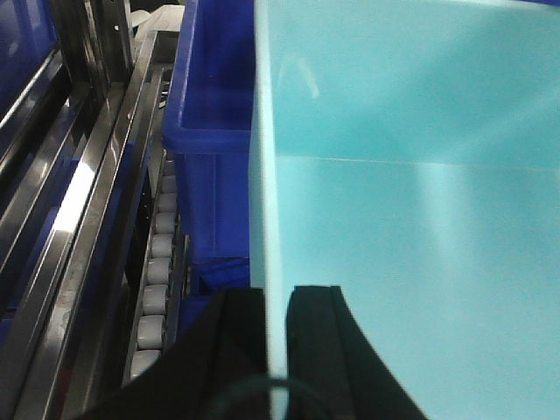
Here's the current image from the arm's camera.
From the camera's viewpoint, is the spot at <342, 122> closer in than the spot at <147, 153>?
yes
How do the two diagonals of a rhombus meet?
They cross at right angles and cut each other in half.
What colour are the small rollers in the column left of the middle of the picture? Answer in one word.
White
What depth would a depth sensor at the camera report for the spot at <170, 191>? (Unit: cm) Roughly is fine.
59
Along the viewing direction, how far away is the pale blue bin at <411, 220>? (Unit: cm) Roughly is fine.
23
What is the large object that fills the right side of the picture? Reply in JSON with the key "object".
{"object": "bin"}
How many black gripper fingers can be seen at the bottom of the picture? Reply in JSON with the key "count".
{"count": 2}
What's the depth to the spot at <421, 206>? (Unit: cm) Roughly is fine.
24
